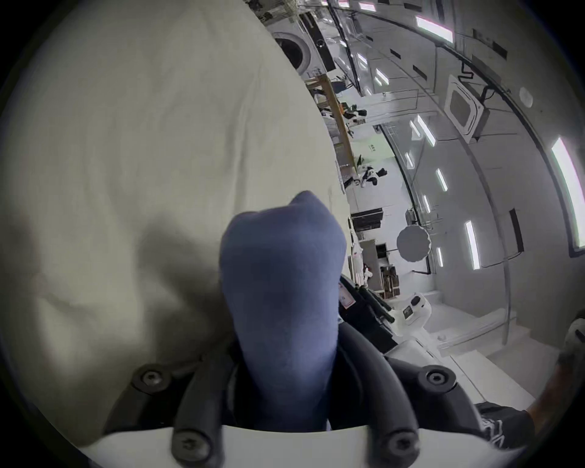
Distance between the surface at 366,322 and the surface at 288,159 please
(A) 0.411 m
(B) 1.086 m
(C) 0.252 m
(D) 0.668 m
(C)
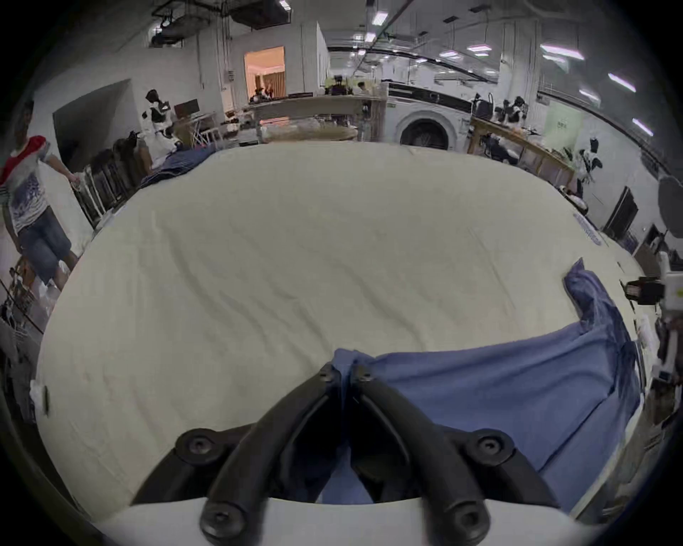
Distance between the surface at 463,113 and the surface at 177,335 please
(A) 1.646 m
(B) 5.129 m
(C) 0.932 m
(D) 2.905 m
(A)
